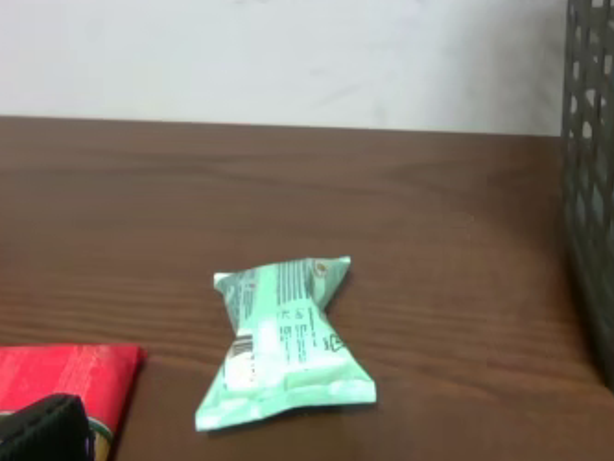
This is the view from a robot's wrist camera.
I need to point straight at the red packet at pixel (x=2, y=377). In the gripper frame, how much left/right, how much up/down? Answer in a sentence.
It's 18.5 centimetres left and 13.1 centimetres down.

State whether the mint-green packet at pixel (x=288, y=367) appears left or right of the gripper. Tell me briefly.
From what I can see, left.

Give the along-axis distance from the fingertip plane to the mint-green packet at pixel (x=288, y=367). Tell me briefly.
Around 16.4 centimetres to go.

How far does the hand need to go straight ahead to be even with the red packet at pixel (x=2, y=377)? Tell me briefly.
16.1 centimetres or so.

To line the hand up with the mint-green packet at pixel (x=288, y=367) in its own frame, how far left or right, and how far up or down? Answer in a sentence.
You'd move 4.1 centimetres left and 12.5 centimetres down.

